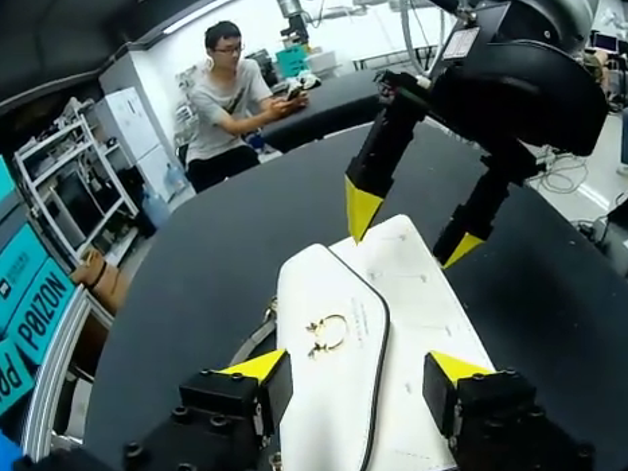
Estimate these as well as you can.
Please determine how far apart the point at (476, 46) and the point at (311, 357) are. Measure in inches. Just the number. 8.3
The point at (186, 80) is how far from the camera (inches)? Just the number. 164.4
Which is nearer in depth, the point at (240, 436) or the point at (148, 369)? point at (240, 436)
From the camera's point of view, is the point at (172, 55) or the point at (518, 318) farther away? point at (172, 55)
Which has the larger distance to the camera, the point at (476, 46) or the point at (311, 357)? point at (311, 357)
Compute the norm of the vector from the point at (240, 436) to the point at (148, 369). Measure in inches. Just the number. 12.7
